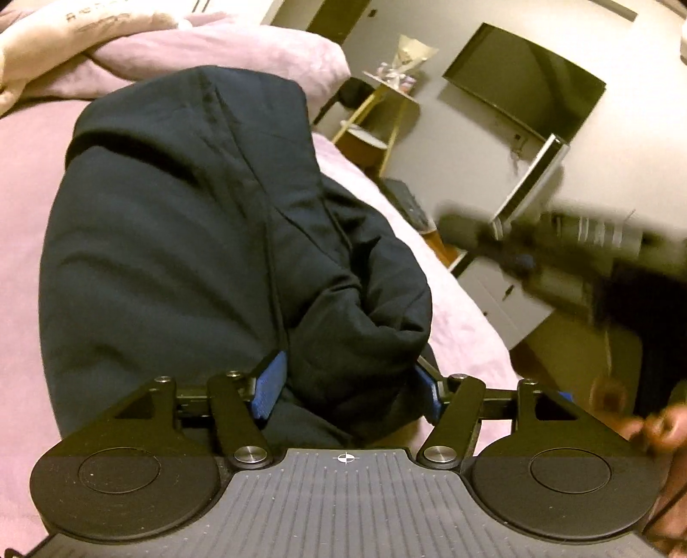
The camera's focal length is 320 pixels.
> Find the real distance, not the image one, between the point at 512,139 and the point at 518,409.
2.00 m
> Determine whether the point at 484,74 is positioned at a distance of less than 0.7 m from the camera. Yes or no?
No
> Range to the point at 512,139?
1.57 m
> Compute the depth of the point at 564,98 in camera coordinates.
1.22 m
